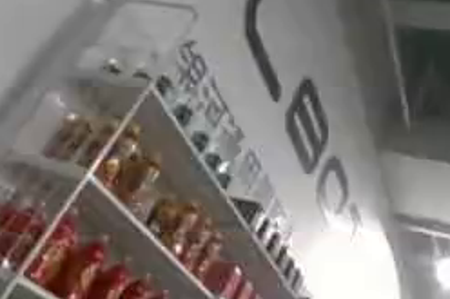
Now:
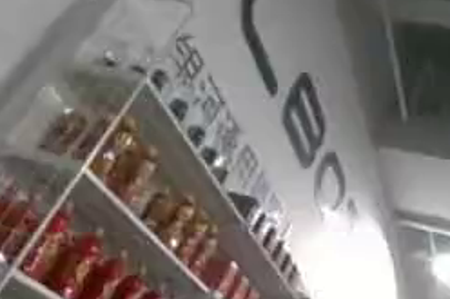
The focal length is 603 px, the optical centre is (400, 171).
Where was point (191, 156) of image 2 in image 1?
[195, 162]
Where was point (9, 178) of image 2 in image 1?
[15, 185]
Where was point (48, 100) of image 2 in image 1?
[52, 107]
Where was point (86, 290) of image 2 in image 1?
[90, 297]
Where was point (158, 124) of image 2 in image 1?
[163, 130]
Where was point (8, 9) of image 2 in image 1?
[13, 17]
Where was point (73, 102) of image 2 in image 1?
[78, 108]
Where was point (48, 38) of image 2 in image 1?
[52, 45]
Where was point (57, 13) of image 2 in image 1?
[61, 20]
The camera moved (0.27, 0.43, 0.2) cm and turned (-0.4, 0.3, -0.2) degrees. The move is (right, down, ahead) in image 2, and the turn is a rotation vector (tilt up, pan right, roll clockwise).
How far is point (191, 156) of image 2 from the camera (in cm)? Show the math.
Same point in image 1: (195, 162)
Lens distortion: small
Without the rotation = (195, 162) rotated by (0.4, -0.3, 0.2) degrees = (191, 157)
Parallax in y = 157 - 156 = 1 px, too small to triangulate
Estimated depth ≈ 208.7 cm
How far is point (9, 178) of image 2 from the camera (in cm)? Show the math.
Same point in image 1: (15, 185)
Lens distortion: too large to triangulate
Estimated depth ≈ 167.3 cm
